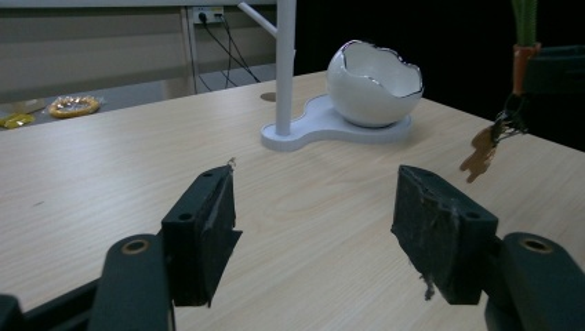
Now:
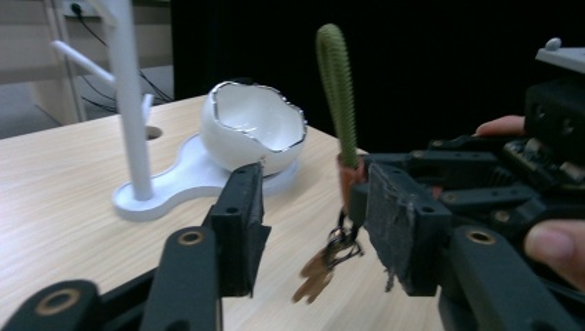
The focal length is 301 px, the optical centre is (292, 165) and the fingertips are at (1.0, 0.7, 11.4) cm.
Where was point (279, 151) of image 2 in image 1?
[402, 97]
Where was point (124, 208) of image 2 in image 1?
[271, 139]
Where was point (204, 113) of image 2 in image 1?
[332, 68]
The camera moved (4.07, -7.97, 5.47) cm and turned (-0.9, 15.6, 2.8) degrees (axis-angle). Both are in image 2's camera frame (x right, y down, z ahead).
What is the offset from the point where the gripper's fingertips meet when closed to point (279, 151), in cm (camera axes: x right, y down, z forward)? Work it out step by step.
Match in image 1: (402, 97)
Lens distortion: small
Corrected for the turn = (402, 97) rotated by (0.9, -15.6, -2.8) degrees = (313, 93)
Shift in y = 93 - 151 = -58 px
Pixels from centre = 93 - 165 = -72 px
Depth = (focal length * move down - pixels from centre * move ahead) / shift = (301 * (-7.97) - (-72) * 5.47) / (-58) = (-2398.97 - (-393.84)) / (-58) = -2005.13 / (-58) = 34.6 cm
Right of the camera = (x - centre x) * depth / focal length = (279 - 292) * 34.6 / 301 = -1.5 cm
Down from the camera = (y - centre y) * depth / focal length = (151 - 165) * 34.6 / 301 = -1.6 cm
From the fingertips = (right, down, depth) - fingertips = (-1.5, -1.6, 34.6) - (1.0, 0.7, 11.4) = (-2.5, -2.3, 23.2) cm
Between the fingers? no
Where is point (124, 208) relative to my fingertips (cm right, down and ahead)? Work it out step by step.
Match in image 1: (271, 139)
Lens distortion: small
Corrected for the turn = (271, 139) rotated by (0.9, -15.6, -2.8) degrees = (183, 136)
Shift in y = 136 - 208 = -72 px
Pixels from centre = 136 - 165 = -29 px
Depth = (focal length * move down - pixels from centre * move ahead) / shift = (301 * (-7.97) - (-29) * 5.47) / (-72) = (-2398.97 - (-158.63)) / (-72) = -2240.34 / (-72) = 31.1 cm
Right of the camera ≈ -17.5 cm
Down from the camera ≈ 4.5 cm
From the fingertips = (right, down, depth) - fingertips = (-17.5, 4.5, 31.1) - (1.0, 0.7, 11.4) = (-18.5, 3.8, 19.7) cm
Between the fingers? no
